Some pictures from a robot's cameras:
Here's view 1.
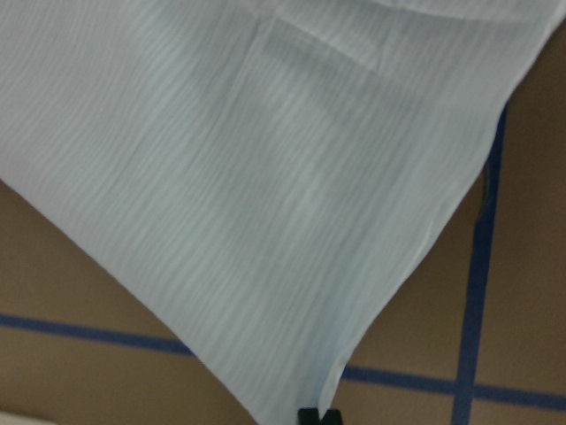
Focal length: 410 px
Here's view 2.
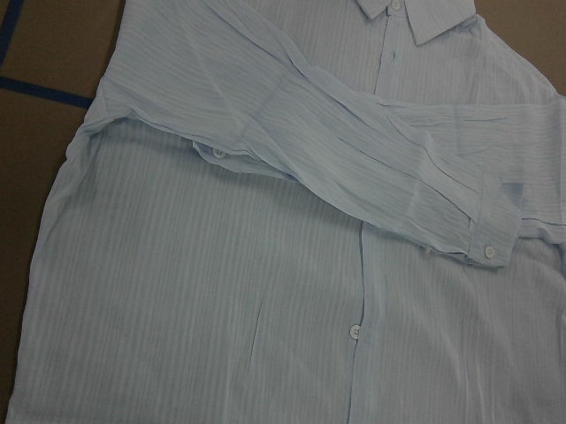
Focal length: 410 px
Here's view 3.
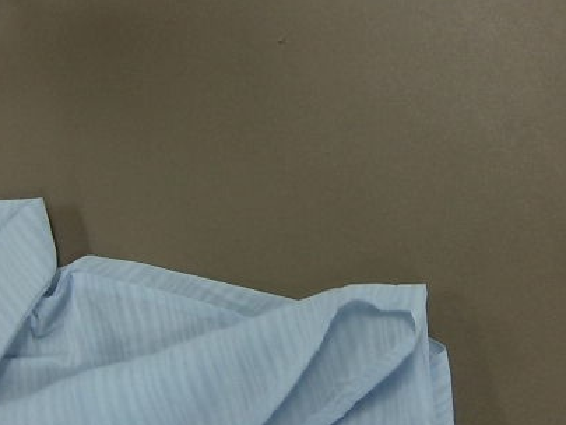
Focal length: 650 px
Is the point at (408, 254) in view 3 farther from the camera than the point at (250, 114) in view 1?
Yes.

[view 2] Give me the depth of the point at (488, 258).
Roughly 43.3 centimeters.

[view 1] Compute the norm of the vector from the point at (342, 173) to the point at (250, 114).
Roughly 6.4 centimeters.

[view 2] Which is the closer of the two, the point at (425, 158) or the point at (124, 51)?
The point at (124, 51).

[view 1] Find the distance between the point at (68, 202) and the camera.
Roughly 27.0 centimeters.

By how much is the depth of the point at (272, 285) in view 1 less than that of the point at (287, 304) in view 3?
5.1 centimeters.

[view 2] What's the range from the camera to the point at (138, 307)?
Roughly 31.8 centimeters.

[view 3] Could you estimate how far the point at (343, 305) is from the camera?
Roughly 28.3 centimeters.

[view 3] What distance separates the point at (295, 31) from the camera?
Roughly 31.7 centimeters.

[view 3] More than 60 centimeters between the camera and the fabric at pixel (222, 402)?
No.

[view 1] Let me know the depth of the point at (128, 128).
Roughly 25.6 centimeters.

